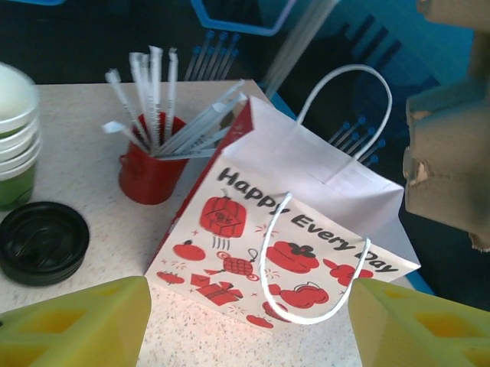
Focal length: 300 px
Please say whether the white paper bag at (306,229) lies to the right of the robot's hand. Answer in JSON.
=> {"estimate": true}
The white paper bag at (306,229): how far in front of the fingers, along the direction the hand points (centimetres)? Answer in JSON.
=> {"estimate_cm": 15.2}
